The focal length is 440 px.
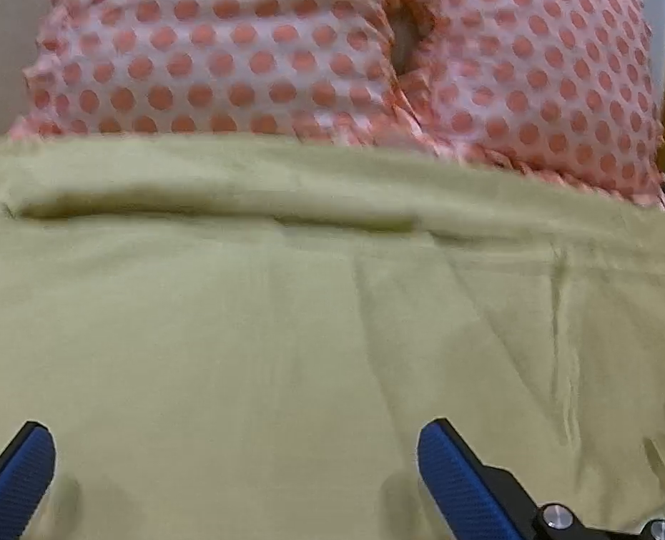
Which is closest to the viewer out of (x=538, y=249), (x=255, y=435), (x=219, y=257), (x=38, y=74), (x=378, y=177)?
(x=255, y=435)

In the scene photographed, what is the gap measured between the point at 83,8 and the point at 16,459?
0.53m

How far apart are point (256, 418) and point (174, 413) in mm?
28

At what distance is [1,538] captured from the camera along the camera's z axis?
57 millimetres

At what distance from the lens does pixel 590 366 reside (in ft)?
0.60

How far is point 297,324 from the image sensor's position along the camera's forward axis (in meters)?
0.18

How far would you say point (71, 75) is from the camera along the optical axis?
407mm

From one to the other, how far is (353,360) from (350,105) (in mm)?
375

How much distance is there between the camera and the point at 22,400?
0.12 meters

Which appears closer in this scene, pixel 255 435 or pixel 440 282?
pixel 255 435

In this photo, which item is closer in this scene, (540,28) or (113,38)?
(113,38)

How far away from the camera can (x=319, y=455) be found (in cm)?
12.7

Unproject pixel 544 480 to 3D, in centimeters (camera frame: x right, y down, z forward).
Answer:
(7.5, 6.7, 12.3)

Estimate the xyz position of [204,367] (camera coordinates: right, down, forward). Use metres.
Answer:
(-0.047, 0.036, 0.155)

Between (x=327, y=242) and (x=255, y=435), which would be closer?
(x=255, y=435)

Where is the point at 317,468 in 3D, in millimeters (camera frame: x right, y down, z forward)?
(-3, 59, 122)

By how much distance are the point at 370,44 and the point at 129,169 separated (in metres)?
0.32

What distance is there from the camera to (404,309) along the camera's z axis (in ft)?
0.65

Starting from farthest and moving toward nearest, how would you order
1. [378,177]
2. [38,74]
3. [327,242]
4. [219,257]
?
[38,74] > [378,177] > [327,242] > [219,257]

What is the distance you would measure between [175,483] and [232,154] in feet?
1.01

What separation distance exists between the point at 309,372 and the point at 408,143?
14.07 inches

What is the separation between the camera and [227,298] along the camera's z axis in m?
0.19

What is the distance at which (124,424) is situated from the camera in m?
0.13
